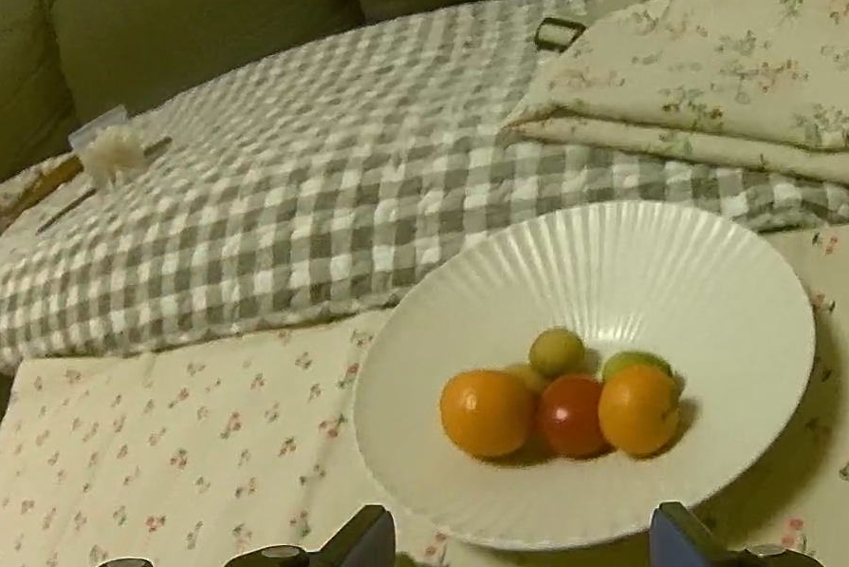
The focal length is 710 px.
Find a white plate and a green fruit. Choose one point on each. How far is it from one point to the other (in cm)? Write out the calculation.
White plate: at (689, 286), depth ≈ 34.7 cm
Green fruit: at (557, 354), depth ≈ 34.0 cm
Gap in the image plane ≈ 7.5 cm
Depth gap = 34.7 - 34.0 = 0.7 cm
Total distance = √(gap in the image plane² + depth gap²) = √(7.5² + 0.7²) = 7.5 cm
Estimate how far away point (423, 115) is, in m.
0.514
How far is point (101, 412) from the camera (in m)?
0.473
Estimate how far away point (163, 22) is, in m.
0.885
